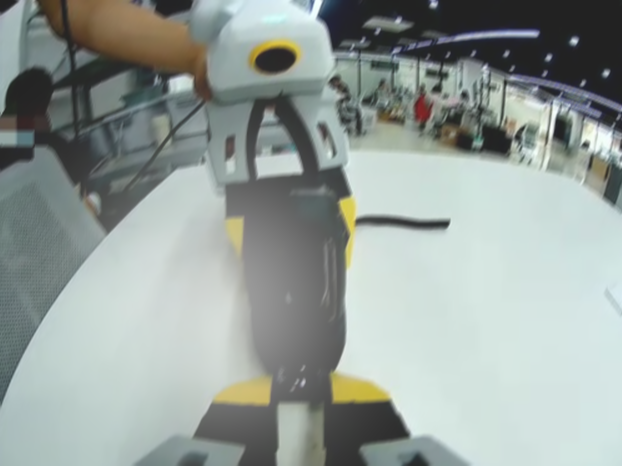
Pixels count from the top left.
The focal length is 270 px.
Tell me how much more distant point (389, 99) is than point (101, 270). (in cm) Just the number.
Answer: 503.2
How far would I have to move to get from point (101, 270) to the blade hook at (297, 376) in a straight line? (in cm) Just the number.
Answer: 23.3
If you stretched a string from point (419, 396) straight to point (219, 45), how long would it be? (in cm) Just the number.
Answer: 21.3
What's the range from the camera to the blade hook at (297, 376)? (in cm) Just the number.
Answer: 10.6
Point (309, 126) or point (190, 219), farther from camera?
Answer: point (190, 219)
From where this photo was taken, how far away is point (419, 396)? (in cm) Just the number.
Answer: 11.0
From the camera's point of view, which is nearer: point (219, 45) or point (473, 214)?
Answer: point (219, 45)
